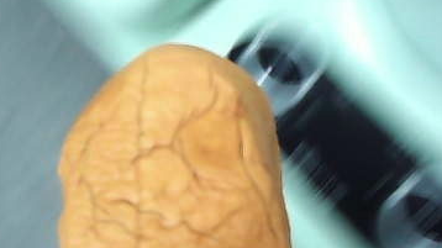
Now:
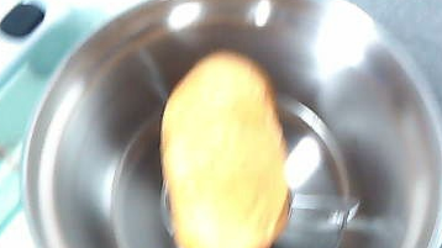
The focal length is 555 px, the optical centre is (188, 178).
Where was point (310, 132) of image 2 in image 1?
out of view
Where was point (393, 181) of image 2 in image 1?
out of view
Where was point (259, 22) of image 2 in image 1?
out of view
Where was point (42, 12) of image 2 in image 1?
out of view
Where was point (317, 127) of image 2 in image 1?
out of view
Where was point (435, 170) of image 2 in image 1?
out of view
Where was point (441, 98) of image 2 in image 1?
out of view
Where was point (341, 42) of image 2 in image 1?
out of view
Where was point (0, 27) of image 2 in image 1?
out of view
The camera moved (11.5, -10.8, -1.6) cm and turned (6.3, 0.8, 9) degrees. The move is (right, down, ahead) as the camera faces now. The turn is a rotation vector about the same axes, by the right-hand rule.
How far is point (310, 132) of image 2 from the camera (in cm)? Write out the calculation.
Same point in image 1: out of view, so can't triangulate
Depth by eye ≈ 25.0 cm
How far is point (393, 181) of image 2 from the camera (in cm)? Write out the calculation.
Same point in image 1: out of view, so can't triangulate
Depth by eye ≈ 21.5 cm
